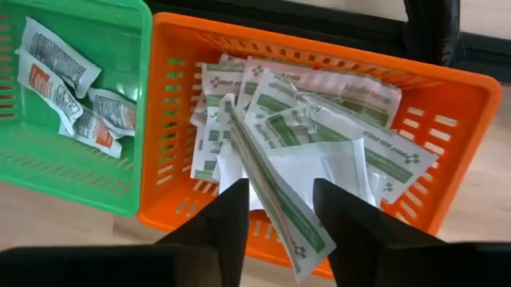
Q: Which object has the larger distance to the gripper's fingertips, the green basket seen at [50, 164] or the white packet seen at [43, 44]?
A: white packet
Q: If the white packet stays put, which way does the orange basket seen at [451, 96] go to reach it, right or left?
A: left
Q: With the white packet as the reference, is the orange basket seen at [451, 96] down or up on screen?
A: down
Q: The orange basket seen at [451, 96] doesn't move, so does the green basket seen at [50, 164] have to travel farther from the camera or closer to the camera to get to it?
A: closer
